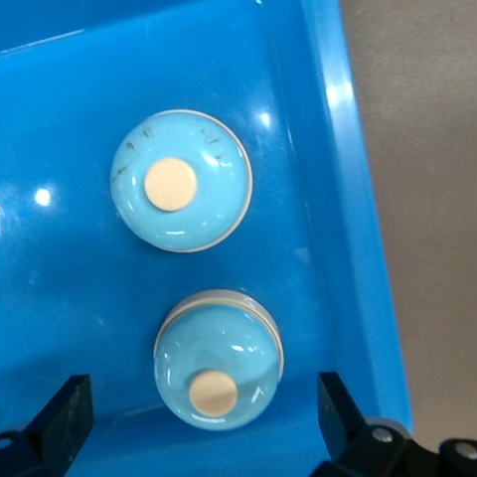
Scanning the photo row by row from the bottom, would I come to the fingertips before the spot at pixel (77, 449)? No
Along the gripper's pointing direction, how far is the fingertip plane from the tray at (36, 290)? 38 mm
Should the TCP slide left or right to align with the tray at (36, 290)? Left
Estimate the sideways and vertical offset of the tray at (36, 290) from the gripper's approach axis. Left 89 mm and up 29 mm
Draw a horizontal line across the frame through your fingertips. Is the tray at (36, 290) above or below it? Above
